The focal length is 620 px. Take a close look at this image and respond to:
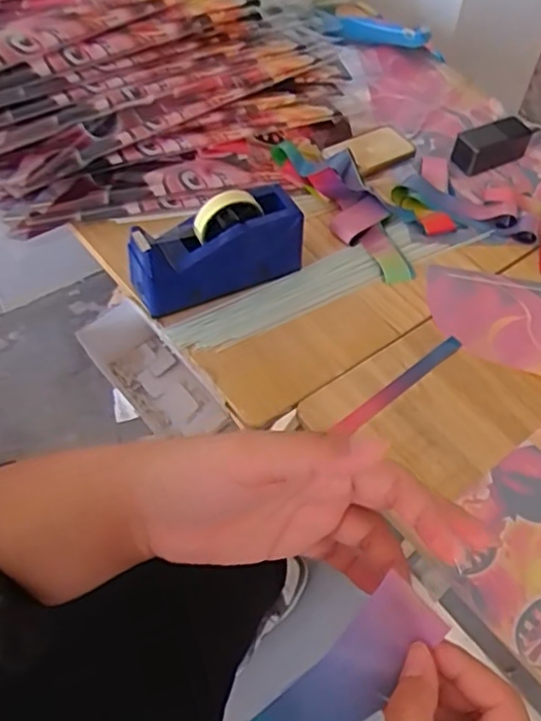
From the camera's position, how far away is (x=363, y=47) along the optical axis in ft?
3.696

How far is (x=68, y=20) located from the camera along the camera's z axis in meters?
0.902

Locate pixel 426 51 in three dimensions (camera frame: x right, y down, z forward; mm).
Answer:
(295, -566, 1143)

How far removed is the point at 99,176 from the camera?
33.77 inches

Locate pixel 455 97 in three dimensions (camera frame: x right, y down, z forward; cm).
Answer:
(33.8, -46.9, 110.1)

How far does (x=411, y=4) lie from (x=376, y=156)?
2.618 feet

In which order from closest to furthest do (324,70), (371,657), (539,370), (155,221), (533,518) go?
(371,657) → (533,518) → (539,370) → (155,221) → (324,70)

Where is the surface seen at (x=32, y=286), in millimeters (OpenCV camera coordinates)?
(-459, -144, 1354)

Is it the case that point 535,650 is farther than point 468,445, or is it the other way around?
point 468,445

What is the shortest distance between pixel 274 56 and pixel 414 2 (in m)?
0.756

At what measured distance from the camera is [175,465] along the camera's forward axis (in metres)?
0.283

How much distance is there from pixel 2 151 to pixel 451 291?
0.585 m

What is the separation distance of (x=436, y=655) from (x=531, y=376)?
0.538m

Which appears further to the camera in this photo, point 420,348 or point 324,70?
point 324,70

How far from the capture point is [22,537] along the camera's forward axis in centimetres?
32.0

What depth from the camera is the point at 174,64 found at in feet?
3.062

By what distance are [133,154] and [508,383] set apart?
57.2 cm

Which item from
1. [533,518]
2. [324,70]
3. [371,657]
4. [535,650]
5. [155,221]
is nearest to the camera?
[371,657]

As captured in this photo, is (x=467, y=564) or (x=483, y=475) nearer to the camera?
(x=467, y=564)

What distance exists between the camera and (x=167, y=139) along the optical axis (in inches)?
35.42

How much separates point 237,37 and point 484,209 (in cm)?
46.1

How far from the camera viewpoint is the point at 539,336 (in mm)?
787

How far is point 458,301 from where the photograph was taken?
820 mm
